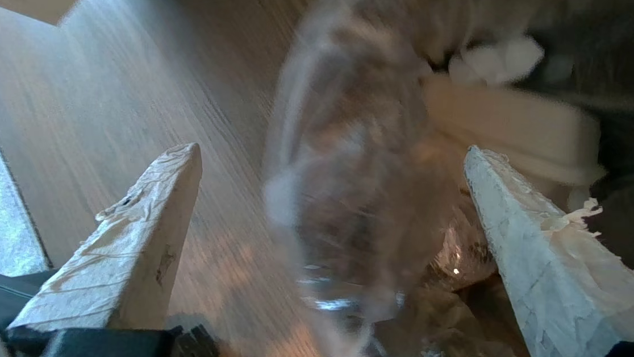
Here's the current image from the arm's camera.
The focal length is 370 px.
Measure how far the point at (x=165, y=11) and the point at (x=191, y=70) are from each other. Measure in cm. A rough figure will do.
about 11 centimeters
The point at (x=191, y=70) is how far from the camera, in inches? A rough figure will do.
about 21 inches
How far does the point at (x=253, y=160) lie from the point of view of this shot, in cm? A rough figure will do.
about 51 centimeters
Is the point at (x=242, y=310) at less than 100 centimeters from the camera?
yep
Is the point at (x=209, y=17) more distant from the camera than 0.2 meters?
yep
